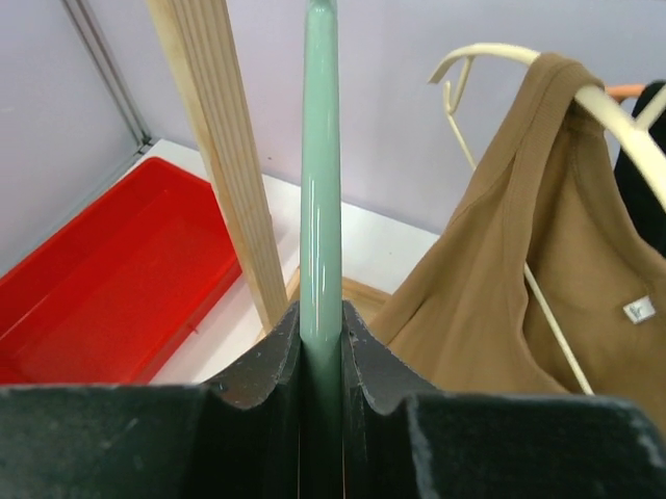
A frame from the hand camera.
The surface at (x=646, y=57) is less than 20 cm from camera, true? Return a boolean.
False
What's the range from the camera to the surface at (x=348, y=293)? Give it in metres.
About 0.656 m.
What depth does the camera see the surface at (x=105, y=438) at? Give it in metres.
It's about 0.031 m away.
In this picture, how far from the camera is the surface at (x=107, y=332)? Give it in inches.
About 25.7 in from the camera.
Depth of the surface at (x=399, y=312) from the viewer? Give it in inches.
Somewhere near 15.7 in.
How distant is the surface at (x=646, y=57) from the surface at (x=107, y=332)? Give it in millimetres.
roughly 800 mm
